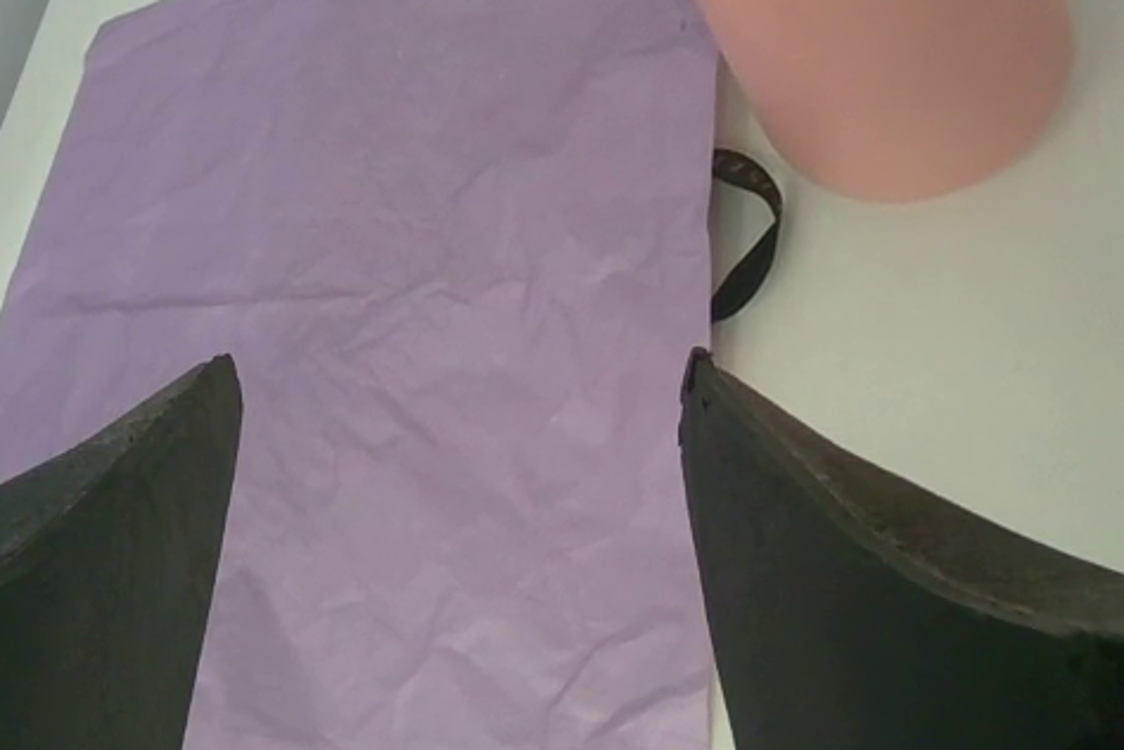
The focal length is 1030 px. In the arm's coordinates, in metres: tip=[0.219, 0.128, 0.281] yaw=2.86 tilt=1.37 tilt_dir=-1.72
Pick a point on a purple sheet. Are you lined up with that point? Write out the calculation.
Purple sheet: pixel (380, 193)
Spot straight below the gripper: (872, 591)
Error right in the picture ≈ -0.234 m
Error up in the picture ≈ 0.235 m
Picture right, in the arm's axes = (cos(yaw), sin(yaw)) = (cos(2.86), sin(2.86)) = (-0.961, 0.278)
Picture up, in the arm's axes = (-sin(yaw), cos(yaw)) = (-0.278, -0.961)
Move = error right · picture right + error up · picture up = -0.234 · (-0.961, 0.278) + 0.235 · (-0.278, -0.961) = (0.160, -0.291) m
Goal = tip + move = (0.219, 0.128) + (0.160, -0.291) = (0.379, -0.163) m
Length of the move = √(0.160² + (-0.291)²) = 0.332 m
Lined up (within 0.02 m)? 0.332 ≥ 0.02, so no
